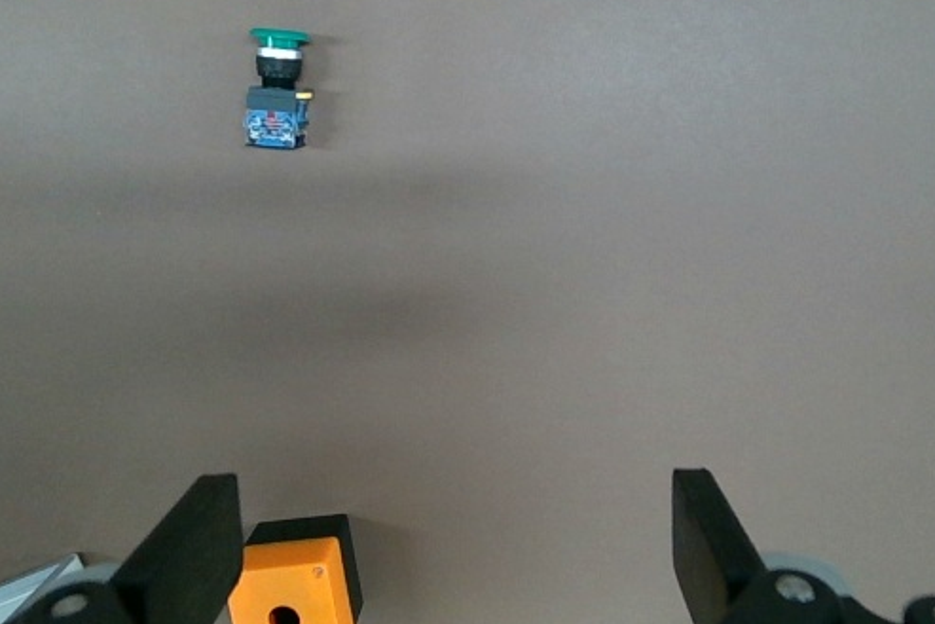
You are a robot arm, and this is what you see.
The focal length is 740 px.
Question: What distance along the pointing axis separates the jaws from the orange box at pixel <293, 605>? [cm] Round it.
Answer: 31

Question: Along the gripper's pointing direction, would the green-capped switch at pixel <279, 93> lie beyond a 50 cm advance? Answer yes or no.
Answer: no

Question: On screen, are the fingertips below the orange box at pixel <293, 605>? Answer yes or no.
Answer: no

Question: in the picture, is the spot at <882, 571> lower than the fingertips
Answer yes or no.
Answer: yes

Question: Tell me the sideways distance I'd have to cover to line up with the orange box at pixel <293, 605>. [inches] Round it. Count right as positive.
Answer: -5

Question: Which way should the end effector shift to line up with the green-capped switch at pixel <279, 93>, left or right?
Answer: left

